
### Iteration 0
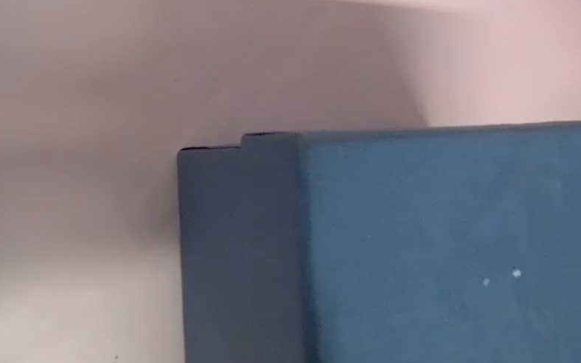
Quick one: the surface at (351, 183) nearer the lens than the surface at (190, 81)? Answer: yes

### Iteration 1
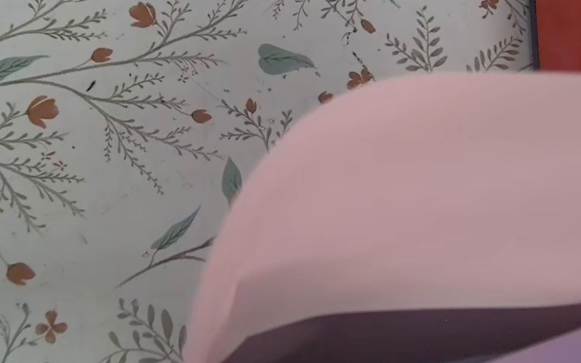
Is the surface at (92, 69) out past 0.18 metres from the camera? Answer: yes
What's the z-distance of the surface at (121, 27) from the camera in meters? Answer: 0.250 metres
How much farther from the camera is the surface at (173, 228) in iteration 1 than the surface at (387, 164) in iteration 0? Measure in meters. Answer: 0.106 metres
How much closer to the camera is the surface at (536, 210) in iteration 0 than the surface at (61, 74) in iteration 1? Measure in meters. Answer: 0.080 metres
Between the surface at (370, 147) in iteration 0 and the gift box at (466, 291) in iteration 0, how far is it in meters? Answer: 0.046 metres
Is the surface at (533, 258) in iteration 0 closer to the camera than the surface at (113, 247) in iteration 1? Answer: yes
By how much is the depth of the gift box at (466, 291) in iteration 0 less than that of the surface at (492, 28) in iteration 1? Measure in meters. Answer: 0.167 metres
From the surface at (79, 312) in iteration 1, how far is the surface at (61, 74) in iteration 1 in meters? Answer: 0.109 metres
